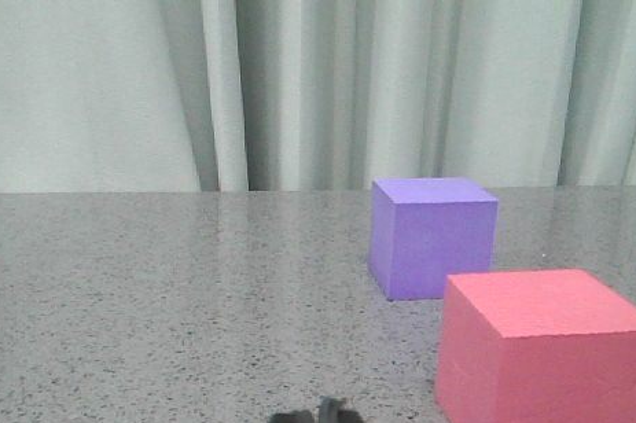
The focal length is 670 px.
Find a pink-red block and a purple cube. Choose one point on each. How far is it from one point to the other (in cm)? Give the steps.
Pink-red block: pixel (548, 364), depth ≈ 23.0 cm
Purple cube: pixel (432, 232), depth ≈ 38.5 cm
Gap in the image plane ≈ 6.2 cm
Depth gap = 38.5 - 23.0 = 15.5 cm
Distance = √(gap in the image plane² + depth gap²) = √(6.2² + 15.5²) = 16.7 cm
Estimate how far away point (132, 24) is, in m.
0.574
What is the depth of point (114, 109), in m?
0.600
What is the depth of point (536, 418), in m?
0.239
